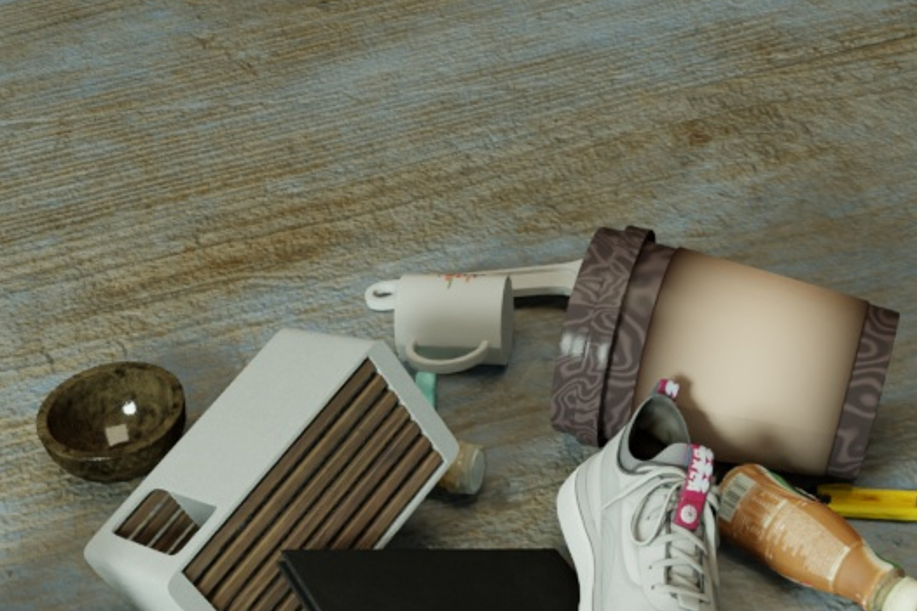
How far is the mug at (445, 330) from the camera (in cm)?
134.3
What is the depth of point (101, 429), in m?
1.280
